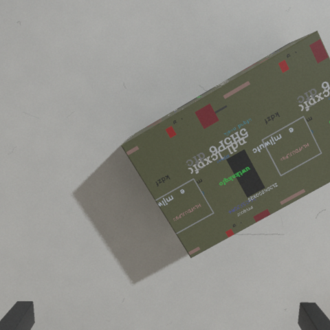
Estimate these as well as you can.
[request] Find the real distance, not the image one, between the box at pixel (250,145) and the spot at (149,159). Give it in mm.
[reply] roughly 61 mm
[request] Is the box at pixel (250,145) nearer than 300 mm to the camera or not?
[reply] yes
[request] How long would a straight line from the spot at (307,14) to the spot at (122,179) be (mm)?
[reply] roughly 174 mm
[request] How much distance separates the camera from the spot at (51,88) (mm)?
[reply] roughly 233 mm
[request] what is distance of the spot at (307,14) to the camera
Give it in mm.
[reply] roughly 223 mm
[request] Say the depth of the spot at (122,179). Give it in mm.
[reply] roughly 246 mm
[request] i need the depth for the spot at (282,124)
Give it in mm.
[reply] roughly 191 mm
